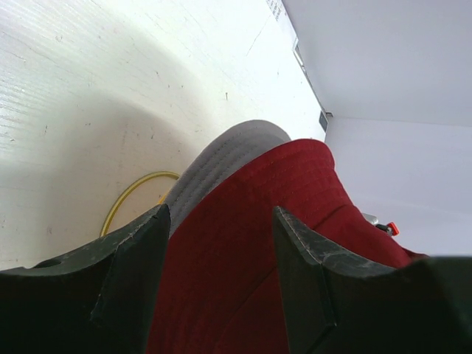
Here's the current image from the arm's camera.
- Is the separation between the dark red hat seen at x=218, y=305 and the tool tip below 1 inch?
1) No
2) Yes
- 1)
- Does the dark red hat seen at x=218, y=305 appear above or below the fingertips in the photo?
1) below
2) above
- 1)
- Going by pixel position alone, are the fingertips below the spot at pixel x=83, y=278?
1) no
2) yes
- 1)
